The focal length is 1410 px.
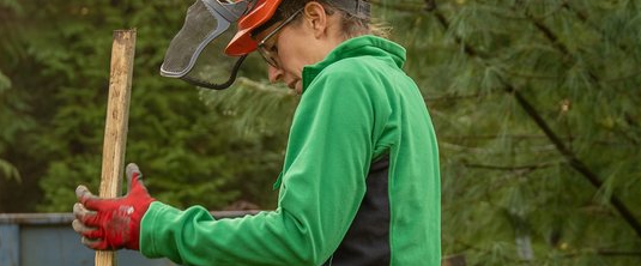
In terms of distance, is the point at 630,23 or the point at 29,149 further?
the point at 29,149

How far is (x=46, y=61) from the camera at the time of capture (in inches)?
546

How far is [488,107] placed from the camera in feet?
22.6

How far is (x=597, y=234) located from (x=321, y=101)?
16.4 feet

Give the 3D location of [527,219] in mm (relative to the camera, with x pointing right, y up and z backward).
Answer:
(1025, -431, -7062)

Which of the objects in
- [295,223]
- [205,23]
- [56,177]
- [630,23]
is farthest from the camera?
[56,177]

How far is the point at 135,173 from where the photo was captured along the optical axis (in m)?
2.64

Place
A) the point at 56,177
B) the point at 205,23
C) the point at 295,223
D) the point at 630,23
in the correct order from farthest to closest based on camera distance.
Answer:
the point at 56,177
the point at 630,23
the point at 205,23
the point at 295,223

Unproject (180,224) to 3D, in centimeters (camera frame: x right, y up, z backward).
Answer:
(-24, -16, -239)

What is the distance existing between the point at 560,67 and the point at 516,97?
0.82 ft

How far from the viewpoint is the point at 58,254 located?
278 inches

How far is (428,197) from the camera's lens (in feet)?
8.06

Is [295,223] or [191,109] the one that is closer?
[295,223]

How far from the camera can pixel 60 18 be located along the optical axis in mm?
14304

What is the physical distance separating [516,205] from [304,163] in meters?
4.76

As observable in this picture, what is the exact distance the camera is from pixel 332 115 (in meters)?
2.29

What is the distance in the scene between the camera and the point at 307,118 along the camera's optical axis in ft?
7.66

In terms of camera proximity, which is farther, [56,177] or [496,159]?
[56,177]

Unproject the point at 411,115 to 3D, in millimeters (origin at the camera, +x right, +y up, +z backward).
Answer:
(156, 30, -2432)

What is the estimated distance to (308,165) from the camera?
2254 millimetres

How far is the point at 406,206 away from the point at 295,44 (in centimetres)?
38

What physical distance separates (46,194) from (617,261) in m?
7.63

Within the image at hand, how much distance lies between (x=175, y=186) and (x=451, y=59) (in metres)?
7.06
